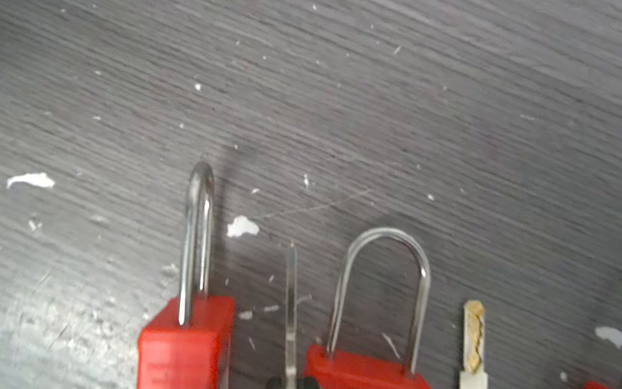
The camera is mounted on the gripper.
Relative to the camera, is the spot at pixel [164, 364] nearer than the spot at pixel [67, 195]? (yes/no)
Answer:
Yes.
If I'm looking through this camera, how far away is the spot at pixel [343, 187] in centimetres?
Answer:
Close to 13.8 cm.
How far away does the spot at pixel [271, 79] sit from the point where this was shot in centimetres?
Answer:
Around 13.7 cm.
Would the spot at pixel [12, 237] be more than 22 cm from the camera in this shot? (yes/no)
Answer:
No.
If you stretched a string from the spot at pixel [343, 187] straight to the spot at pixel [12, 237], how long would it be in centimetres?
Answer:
~11.6 cm
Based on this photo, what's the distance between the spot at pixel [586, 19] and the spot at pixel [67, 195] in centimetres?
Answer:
Looks like 19.8 cm.
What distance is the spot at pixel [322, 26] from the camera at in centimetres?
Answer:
13.8 cm from the camera.
